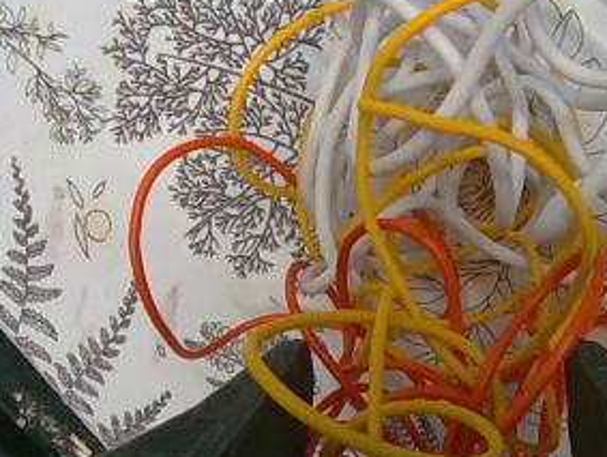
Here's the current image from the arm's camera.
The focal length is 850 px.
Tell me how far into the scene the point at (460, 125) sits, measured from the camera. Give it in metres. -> 0.135 m
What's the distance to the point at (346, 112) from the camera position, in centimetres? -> 15.6 cm
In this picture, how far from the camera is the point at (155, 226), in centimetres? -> 20.4 cm
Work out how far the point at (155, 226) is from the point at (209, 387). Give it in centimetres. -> 3.9 cm
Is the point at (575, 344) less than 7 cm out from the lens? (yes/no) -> no
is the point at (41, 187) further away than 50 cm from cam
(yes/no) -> no
